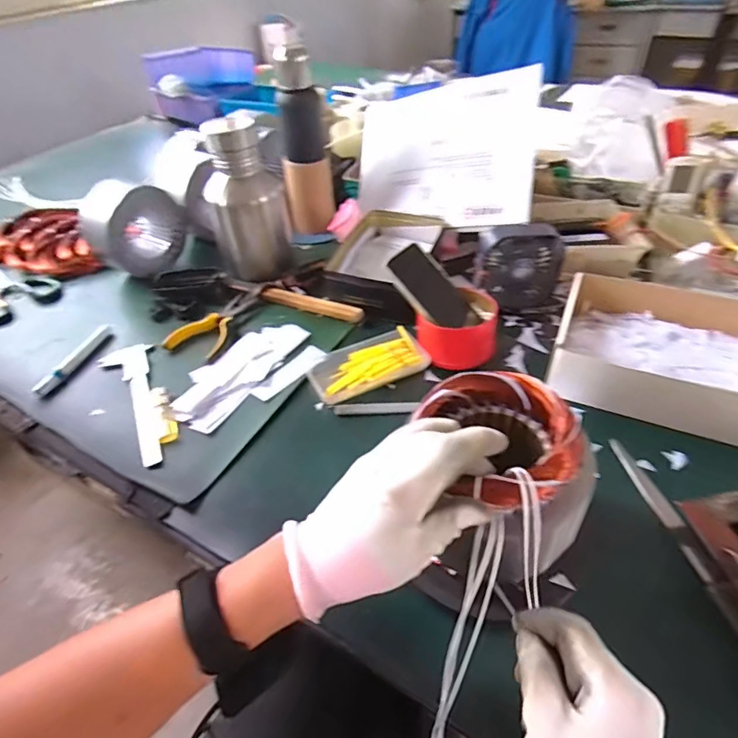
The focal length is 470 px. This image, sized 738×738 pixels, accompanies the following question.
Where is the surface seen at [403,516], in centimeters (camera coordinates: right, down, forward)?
(2.1, 8.9, 28.2)

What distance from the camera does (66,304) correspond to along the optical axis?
804 millimetres

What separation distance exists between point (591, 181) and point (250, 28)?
2.080m

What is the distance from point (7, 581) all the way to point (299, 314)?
1.191 metres

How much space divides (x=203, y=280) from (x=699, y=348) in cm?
71.6

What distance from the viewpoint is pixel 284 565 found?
30.0 cm

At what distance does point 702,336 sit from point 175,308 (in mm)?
729

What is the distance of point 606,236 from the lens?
2.569 feet

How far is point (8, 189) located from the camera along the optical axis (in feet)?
3.827

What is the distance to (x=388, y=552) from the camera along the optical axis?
285 mm

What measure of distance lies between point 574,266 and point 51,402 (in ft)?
2.564

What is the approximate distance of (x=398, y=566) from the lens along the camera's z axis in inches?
11.45

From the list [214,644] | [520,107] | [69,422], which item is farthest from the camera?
[520,107]

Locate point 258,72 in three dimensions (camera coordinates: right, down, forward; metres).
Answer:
(-0.344, -0.923, 1.452)

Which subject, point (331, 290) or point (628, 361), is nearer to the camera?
point (628, 361)

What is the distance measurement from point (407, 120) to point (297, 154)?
0.212m

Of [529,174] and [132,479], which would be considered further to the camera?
[529,174]

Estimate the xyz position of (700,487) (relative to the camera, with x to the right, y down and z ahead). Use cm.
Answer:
(34.2, 12.2, 48.1)

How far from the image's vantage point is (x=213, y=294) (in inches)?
30.06

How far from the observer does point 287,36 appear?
7.672ft

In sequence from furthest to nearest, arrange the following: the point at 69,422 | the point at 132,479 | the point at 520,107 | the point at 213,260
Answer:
the point at 213,260
the point at 520,107
the point at 69,422
the point at 132,479

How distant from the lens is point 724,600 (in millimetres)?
393
